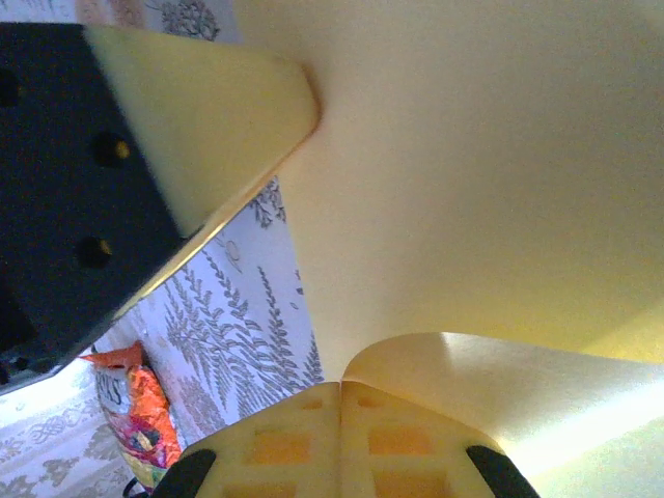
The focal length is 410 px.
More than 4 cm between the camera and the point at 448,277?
yes
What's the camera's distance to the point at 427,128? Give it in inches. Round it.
about 3 in
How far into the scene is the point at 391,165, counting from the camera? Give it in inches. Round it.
about 3 in
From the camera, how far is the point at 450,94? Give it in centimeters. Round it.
about 7 cm
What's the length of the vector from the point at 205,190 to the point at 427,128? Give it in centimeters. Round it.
about 4 cm
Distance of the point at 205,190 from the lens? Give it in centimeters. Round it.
about 7 cm
